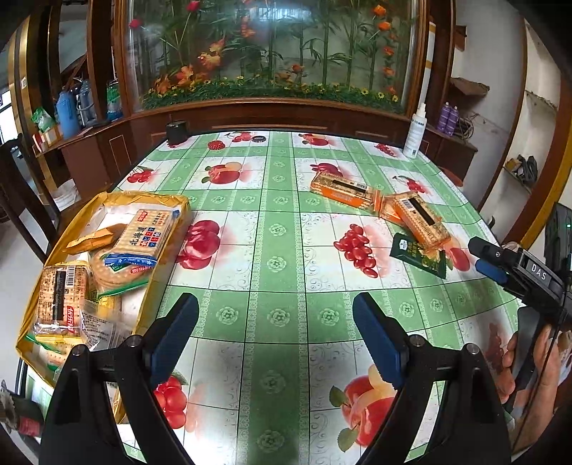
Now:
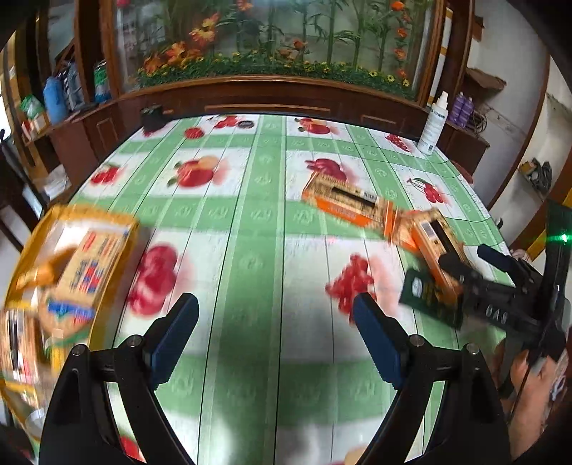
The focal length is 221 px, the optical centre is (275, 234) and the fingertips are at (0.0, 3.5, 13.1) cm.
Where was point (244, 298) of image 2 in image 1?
[275, 251]
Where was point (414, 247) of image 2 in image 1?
[398, 219]
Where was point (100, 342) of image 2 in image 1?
[156, 287]
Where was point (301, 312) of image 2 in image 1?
[317, 259]
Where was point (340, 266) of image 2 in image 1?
[343, 231]
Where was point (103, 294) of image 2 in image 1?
[161, 249]
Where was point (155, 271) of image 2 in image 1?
[201, 238]
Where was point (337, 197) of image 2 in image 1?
[337, 187]
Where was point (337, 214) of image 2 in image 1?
[337, 198]
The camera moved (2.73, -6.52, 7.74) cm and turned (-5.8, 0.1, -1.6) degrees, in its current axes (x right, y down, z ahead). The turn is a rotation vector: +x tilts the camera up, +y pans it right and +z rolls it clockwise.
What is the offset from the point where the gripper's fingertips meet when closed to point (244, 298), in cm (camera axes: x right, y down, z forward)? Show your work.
Match in image 1: (275, 251)
Lens distortion: small
With the camera's turn undone = (275, 251) rotated by (5.8, -0.1, 1.6) degrees = (274, 229)
Disparity in y = 229 - 298 = -69 px
Pixels from centre = 229 - 234 = -5 px
Depth = (focal length × move down - pixels from centre × move ahead) / disparity = (221 × (-6.52) - (-5) × 7.74) / (-69) = (-1440.92 - (-38.7)) / (-69) = -1402.22 / (-69) = 20.3 cm
Right of the camera ≈ -2.9 cm
Down from the camera ≈ 6.1 cm
Offset = (right, down, depth) - fingertips = (-2.9, 6.1, 20.3) - (0.0, 3.5, 13.1) = (-2.9, 2.6, 7.2) cm
Is that point where the fingertips would close? no
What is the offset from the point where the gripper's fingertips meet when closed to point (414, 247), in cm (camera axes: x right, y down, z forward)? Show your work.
Match in image 1: (398, 219)
Lens distortion: too large to triangulate
Depth ≈ 22.4 cm
Right of the camera ≈ 16.6 cm
Down from the camera ≈ 1.5 cm
Offset = (right, down, depth) - fingertips = (16.6, 1.5, 22.4) - (0.0, 3.5, 13.1) = (16.6, -2.0, 9.3) cm
Is that point where the fingertips would close? no
